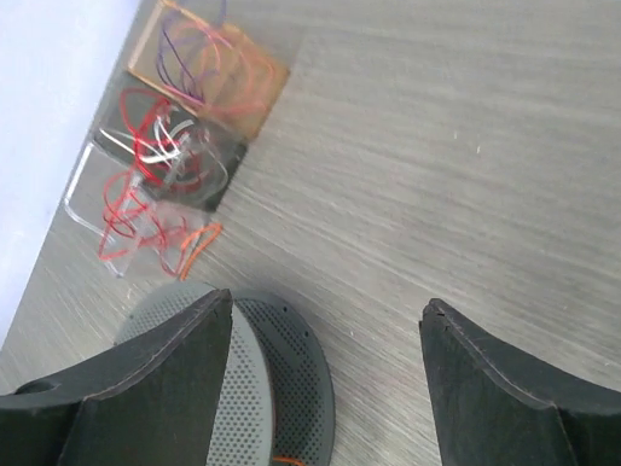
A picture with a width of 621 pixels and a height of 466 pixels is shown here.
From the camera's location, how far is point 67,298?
604 millimetres

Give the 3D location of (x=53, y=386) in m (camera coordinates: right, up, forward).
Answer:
(-0.041, -0.025, 0.076)

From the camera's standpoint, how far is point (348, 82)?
0.396 meters

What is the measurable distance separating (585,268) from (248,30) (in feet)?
1.297

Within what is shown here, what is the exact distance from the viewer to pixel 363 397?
323 mm

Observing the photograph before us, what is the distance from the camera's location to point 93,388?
2.98 inches

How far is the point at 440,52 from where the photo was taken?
0.348 m

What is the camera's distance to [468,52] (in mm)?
333

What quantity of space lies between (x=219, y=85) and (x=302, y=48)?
9.3 cm

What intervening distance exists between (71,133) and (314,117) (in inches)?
18.85

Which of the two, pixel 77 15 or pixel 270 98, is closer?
pixel 270 98

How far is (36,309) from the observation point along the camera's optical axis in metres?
0.648

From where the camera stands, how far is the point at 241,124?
1.415ft

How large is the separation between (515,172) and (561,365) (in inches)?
4.72

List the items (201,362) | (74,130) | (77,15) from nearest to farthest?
(201,362)
(77,15)
(74,130)

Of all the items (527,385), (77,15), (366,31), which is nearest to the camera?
(527,385)

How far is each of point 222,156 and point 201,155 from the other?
24 millimetres

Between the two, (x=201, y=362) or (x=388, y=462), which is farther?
(x=388, y=462)

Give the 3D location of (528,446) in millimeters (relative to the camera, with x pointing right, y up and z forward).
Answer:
(32, -32, 67)

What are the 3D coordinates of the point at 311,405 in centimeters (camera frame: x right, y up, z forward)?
(0.1, -12.7, 34.5)

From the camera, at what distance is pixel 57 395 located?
0.228 feet

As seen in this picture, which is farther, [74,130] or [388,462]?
[74,130]

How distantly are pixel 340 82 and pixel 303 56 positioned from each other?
0.188 feet
